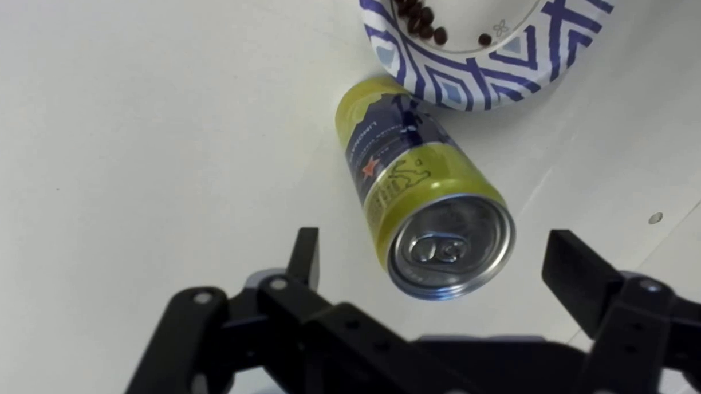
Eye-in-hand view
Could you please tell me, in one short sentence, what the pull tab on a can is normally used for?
It is normally used to open the can.
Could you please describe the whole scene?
A yellow and dark blue can lies on a white surface between the black fingers of a gripper. Beside it is part of a white paper dish with a blue geometric pattern around its rim, holding some small, dark, round pieces.
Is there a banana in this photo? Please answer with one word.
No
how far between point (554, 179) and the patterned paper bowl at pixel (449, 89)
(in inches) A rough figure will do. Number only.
6
